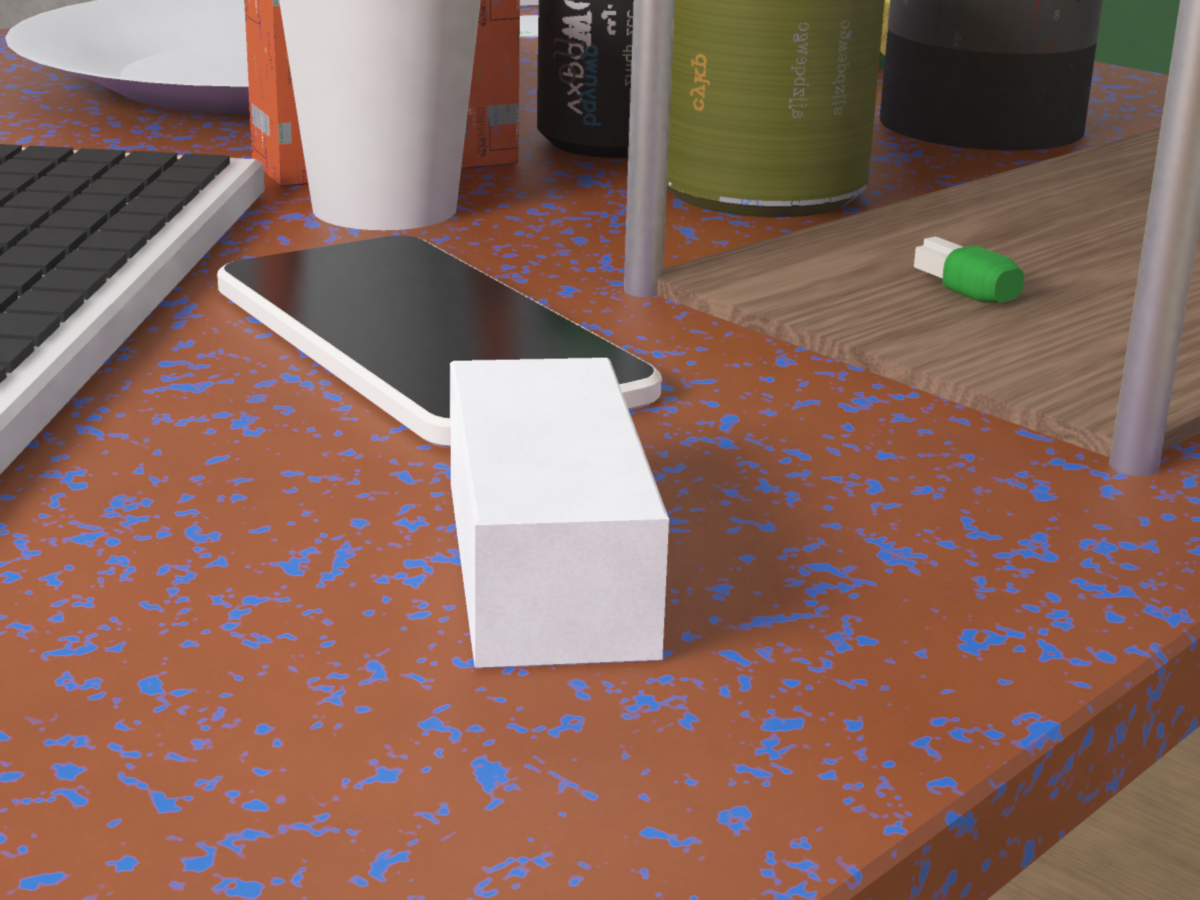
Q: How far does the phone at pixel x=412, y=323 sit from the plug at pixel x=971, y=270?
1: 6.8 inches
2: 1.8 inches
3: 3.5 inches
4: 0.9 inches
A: 1
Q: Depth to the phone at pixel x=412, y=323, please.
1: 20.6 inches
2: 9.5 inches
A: 1
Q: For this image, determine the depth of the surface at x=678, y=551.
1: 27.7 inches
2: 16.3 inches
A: 2
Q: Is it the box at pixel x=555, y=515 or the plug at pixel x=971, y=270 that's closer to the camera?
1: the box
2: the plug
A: 1
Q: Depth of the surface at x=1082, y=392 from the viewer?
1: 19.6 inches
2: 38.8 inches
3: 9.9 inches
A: 1
